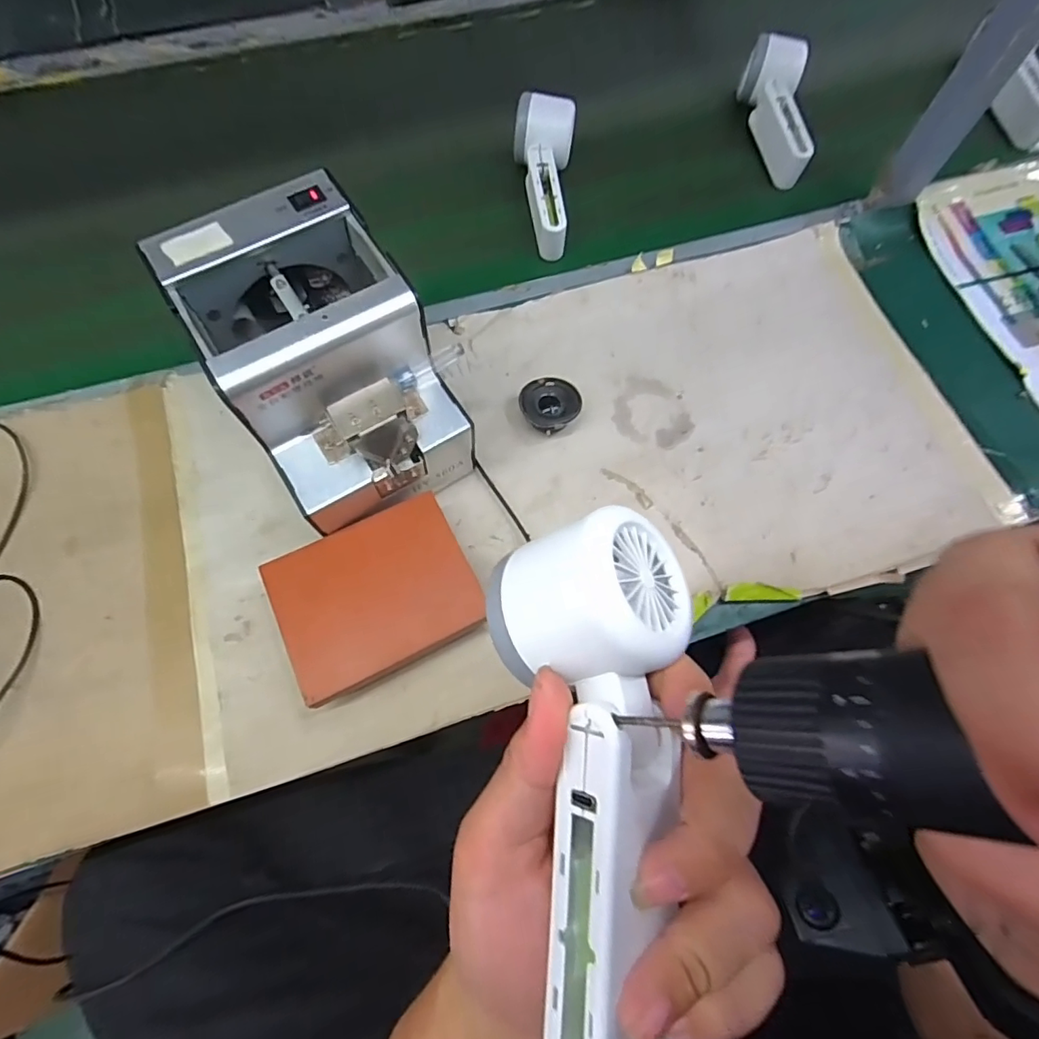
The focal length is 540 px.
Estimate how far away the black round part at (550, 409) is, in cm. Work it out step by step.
Edges: (518, 404), (582, 404)
Real span ≈ 5.3 cm
Span in the image = 582 - 518 = 64 px
Depth = focal length * real span / span in the image = 540 * 5.3 / 64 = 44.7 cm
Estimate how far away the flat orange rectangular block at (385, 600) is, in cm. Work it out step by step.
Edges: (282, 640), (465, 557)
Real span ≈ 14.2 cm
Span in the image = sqrt((465 - 282)^2 + (640 - 557)^2) = 201 px
Depth = focal length * real span / span in the image = 540 * 14.2 / 201 = 38.1 cm
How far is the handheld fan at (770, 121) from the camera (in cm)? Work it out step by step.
Edges: (772, 32), (781, 190)
Real span ≈ 17.0 cm
Span in the image = sqrt((781 - 772)^2 + (190 - 32)^2) = 158 px
Depth = focal length * real span / span in the image = 540 * 17.0 / 158 = 58.1 cm
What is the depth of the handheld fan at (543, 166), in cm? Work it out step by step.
Edges: (554, 96), (541, 259)
Real span ≈ 15.9 cm
Span in the image = sqrt((554 - 541)^2 + (259 - 96)^2) = 164 px
Depth = focal length * real span / span in the image = 540 * 15.9 / 164 = 52.4 cm
